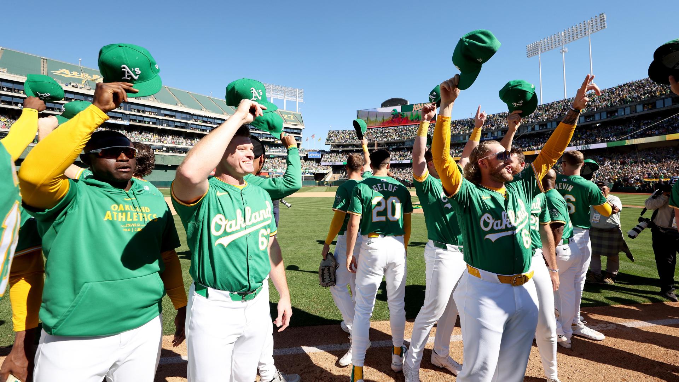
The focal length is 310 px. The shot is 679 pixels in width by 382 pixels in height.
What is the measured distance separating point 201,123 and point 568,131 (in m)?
65.7

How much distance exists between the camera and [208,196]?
1.98 metres

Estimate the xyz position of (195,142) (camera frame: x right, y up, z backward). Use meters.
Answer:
(-27.48, 9.34, -59.69)

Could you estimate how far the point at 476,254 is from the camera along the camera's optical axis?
2.40 m

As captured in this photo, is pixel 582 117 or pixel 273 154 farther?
pixel 273 154

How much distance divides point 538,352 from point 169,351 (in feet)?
14.5

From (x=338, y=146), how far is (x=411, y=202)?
74408 mm

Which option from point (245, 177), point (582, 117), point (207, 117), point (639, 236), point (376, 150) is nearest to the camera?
point (245, 177)

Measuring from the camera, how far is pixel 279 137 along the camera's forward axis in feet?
9.16

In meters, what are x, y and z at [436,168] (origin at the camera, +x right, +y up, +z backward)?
(0.70, 0.16, -2.24)

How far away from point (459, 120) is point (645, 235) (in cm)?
5964

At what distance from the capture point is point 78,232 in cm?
180

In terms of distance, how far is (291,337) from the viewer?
13.5 ft

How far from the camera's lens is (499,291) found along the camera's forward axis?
2279 mm

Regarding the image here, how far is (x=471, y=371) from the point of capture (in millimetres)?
2197

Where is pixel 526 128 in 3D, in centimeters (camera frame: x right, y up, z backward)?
(3103, 1044, -5206)

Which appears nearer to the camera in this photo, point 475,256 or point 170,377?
point 475,256

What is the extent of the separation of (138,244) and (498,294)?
2475 millimetres

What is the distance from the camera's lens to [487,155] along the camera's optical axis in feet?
8.18

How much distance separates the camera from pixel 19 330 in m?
2.15

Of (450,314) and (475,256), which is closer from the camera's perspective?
(475,256)

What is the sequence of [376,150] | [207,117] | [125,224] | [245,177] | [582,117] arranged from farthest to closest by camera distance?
[207,117], [582,117], [376,150], [245,177], [125,224]

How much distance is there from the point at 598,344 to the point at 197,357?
4.60 m
